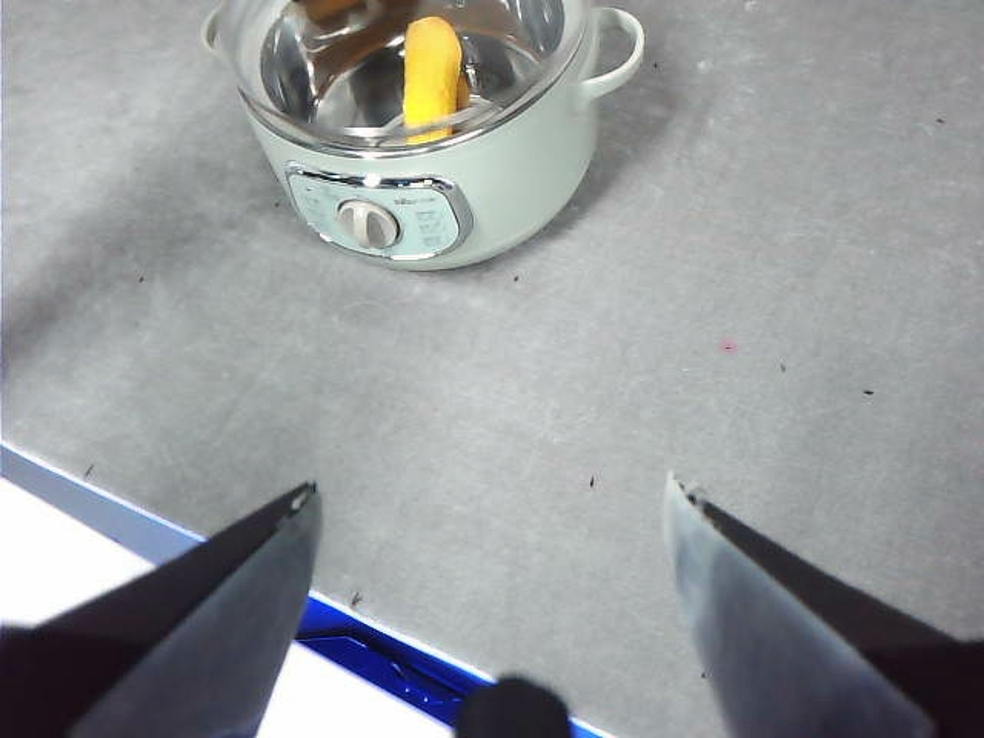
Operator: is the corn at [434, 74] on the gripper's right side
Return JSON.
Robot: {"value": false}
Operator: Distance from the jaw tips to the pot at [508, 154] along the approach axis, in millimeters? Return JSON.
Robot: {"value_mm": 325}
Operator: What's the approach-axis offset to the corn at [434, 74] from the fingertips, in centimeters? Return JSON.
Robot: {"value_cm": 42.4}
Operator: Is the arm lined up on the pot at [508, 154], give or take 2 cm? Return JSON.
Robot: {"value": false}
